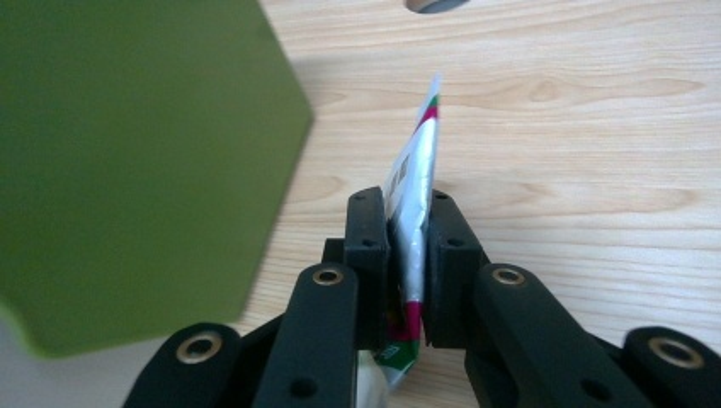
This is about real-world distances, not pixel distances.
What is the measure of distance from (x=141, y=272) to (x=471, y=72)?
0.585 ft

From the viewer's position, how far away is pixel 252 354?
63mm

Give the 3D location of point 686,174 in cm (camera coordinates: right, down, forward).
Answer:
(11.9, -1.1, 13.4)

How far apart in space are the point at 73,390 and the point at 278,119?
132 mm

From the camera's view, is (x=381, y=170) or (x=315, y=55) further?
(x=315, y=55)

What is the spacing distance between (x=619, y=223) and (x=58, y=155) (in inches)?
6.66

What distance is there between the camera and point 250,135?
0.153 m

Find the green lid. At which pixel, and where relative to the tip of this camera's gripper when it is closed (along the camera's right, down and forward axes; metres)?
(128, 162), offset (-0.073, -0.018, -0.011)

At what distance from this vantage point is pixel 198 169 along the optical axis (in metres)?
0.126

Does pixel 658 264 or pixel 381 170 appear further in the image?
pixel 381 170

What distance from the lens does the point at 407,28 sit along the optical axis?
240mm

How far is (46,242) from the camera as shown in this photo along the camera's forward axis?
0.271 ft

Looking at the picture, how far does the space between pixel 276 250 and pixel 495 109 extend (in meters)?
0.123

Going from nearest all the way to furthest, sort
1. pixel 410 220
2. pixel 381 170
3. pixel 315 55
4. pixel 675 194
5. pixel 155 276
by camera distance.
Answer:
1. pixel 410 220
2. pixel 155 276
3. pixel 675 194
4. pixel 381 170
5. pixel 315 55

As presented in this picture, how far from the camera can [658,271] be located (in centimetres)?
11.8

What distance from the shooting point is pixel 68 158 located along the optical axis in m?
0.087

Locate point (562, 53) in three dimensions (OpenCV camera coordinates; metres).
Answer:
(0.103, -0.077, 0.187)

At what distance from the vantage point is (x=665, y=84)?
159 mm
